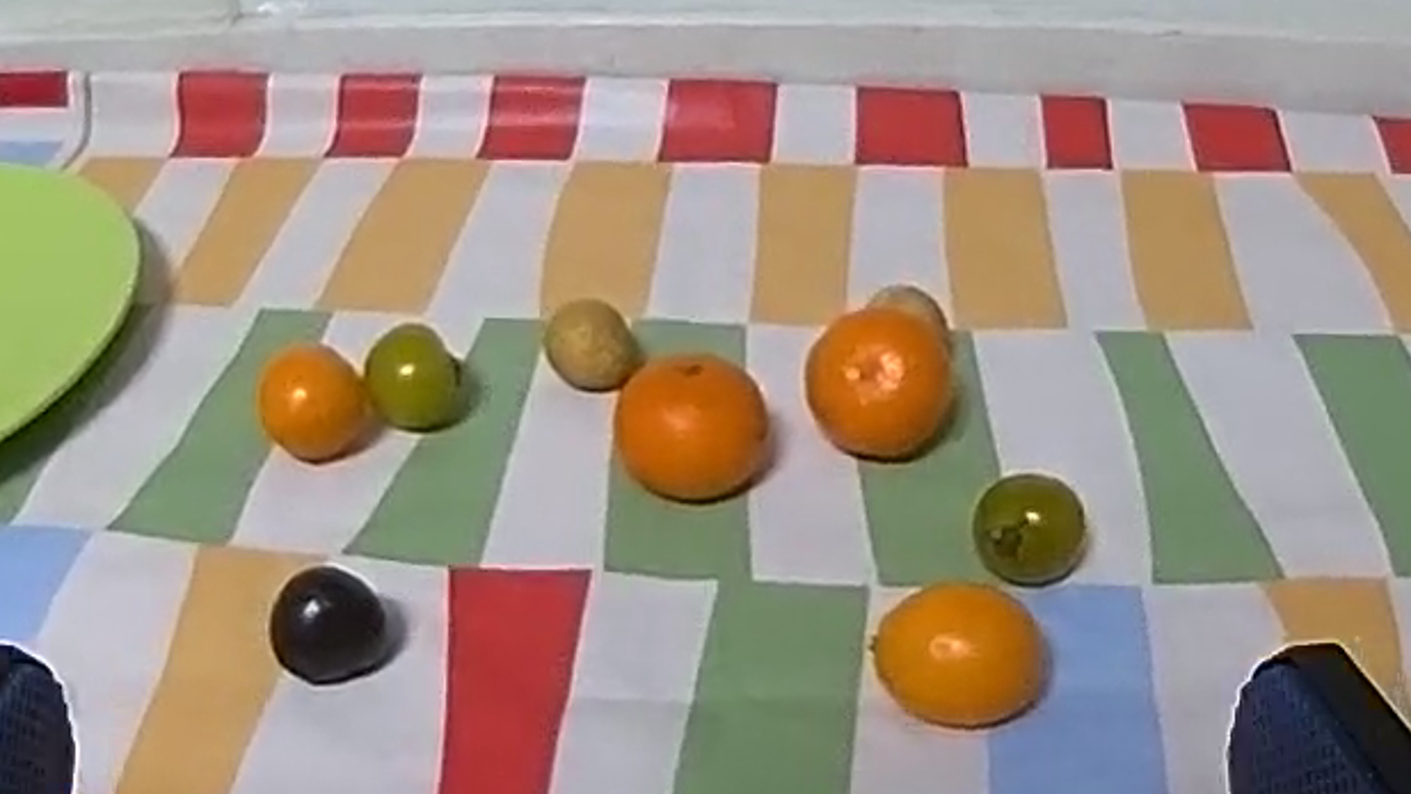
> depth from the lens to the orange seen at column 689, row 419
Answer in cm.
36.3 cm
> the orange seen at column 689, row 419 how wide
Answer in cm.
4.1 cm
